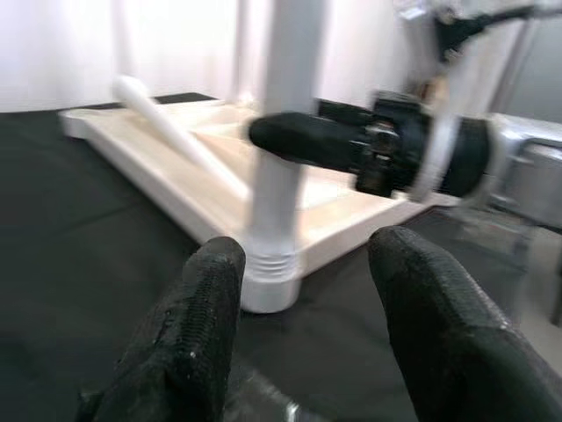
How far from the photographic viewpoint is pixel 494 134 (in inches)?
8.17

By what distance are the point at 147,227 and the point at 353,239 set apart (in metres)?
0.224

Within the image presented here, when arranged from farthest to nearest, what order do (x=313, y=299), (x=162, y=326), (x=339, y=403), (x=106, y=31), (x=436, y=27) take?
(x=106, y=31), (x=313, y=299), (x=339, y=403), (x=436, y=27), (x=162, y=326)

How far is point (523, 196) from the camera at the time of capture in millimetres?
207

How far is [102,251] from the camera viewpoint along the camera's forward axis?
349mm

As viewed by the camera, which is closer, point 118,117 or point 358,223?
point 358,223

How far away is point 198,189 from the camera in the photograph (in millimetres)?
411

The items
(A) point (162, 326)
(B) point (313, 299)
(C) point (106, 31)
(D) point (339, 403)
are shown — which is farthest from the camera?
(C) point (106, 31)

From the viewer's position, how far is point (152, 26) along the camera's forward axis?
2.644ft

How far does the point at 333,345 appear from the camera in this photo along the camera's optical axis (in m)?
0.285

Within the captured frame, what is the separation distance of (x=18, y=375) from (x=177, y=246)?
0.165 metres

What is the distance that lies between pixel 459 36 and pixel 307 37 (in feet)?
0.272

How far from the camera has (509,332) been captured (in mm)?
59

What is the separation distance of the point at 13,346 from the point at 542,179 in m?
0.353

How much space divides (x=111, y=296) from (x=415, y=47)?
0.290 metres

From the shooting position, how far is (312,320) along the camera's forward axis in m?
0.306

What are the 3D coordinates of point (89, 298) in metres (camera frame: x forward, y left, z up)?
(0.295, 0.159, -0.074)

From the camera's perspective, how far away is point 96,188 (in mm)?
451

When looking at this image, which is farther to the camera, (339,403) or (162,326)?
(339,403)

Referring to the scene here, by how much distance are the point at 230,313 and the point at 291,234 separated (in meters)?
0.204

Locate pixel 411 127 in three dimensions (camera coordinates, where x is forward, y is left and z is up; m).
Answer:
(0.206, -0.074, 0.047)

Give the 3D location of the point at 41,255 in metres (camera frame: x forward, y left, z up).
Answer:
(0.334, 0.224, -0.044)

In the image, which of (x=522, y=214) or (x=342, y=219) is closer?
(x=522, y=214)
